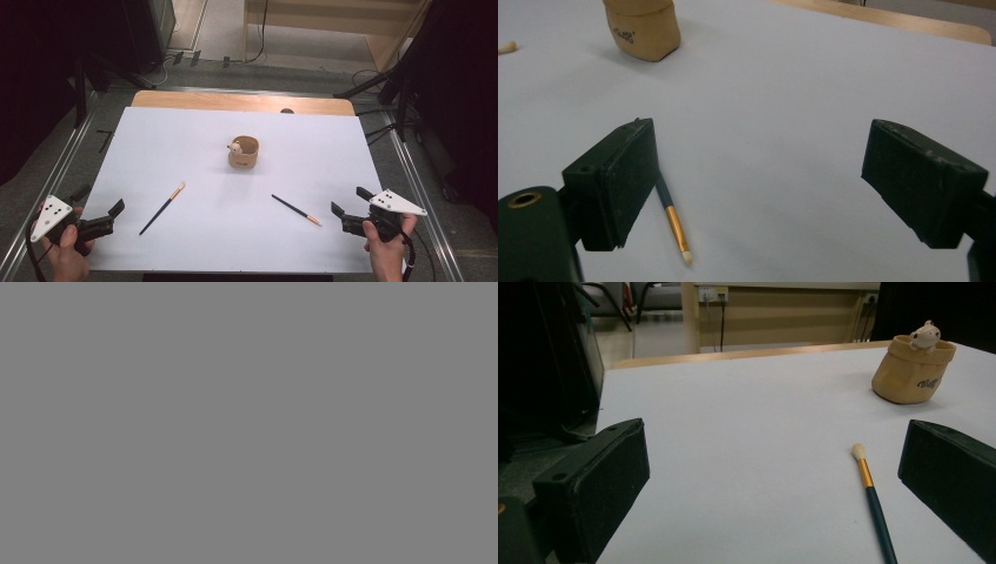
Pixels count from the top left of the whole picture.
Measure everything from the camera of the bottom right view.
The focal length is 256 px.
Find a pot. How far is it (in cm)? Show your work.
Location: (913, 370)
Edge pixels: (888, 349), (942, 376)
Size in the image = sqrt((942 - 888)**2 + (376 - 349)**2) = 60 px
Real size ~ 7.6 cm
Depth = focal length * real size / size in the image = 256 * 7.6 / 60 = 32.4 cm
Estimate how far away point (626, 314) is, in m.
3.45
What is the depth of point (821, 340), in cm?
193.8
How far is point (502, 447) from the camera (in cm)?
112.8
